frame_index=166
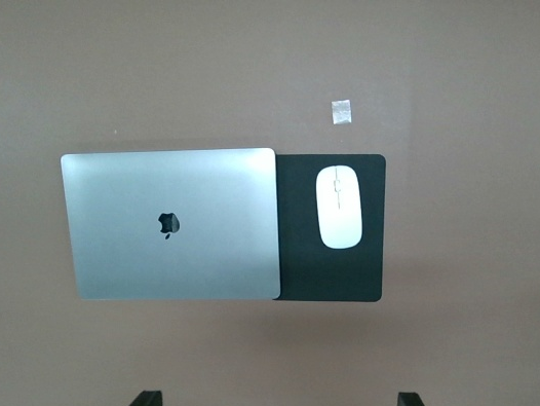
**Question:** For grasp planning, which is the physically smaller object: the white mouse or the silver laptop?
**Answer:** The white mouse.

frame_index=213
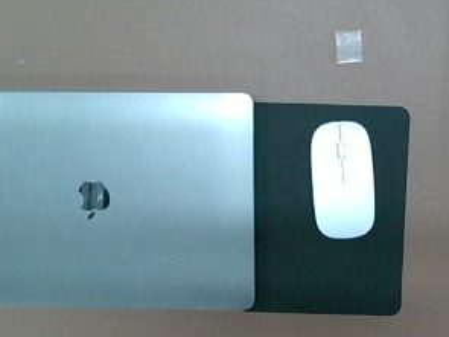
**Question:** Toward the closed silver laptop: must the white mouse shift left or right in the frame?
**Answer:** Left.

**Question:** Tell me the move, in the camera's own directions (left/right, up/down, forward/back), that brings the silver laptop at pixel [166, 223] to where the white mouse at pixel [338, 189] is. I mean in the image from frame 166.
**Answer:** 239 mm to the right / 45 mm up / 14 mm back.

